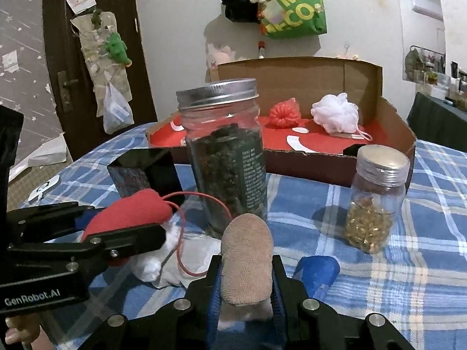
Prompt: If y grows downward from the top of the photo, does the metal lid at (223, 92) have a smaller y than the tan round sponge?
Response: yes

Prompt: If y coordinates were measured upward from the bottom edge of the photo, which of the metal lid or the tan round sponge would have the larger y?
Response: the metal lid

